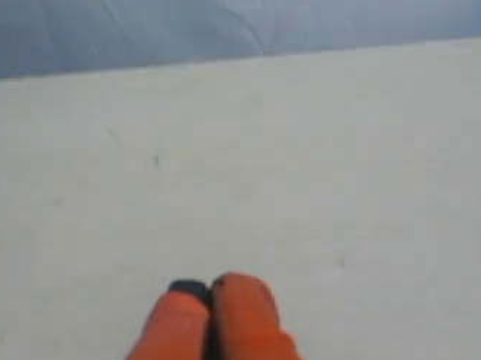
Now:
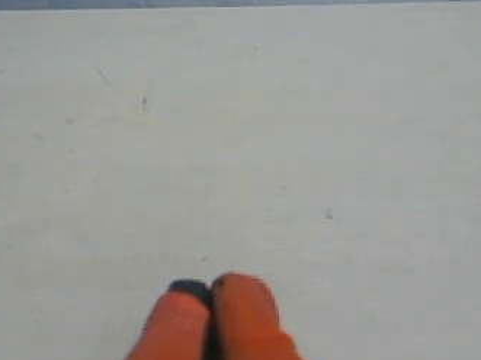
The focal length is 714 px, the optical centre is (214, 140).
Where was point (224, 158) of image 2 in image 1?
[236, 210]
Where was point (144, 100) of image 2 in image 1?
[156, 157]
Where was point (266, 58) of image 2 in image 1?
[272, 108]
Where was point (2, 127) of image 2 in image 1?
[20, 193]
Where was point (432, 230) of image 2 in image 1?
[445, 268]
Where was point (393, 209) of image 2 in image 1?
[405, 250]
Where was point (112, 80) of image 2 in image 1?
[124, 140]
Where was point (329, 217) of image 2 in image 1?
[342, 261]
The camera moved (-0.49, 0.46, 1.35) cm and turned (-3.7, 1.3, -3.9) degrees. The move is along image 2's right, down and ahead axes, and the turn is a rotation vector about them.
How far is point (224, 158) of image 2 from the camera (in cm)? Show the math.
Match in image 1: (236, 210)
Lens distortion: small
With the camera's turn undone = (236, 210) rotated by (3.7, -1.3, 3.9) degrees = (217, 164)
Shift in x = 217 - 224 = -7 px, too small to triangulate
Depth ≈ 47.6 cm
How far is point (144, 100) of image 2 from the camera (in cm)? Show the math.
Match in image 1: (156, 157)
Lens distortion: small
With the camera's turn undone = (156, 157) rotated by (3.7, -1.3, 3.9) degrees = (140, 106)
Shift in y = 106 - 100 = 6 px, too small to triangulate
Depth ≈ 54.2 cm
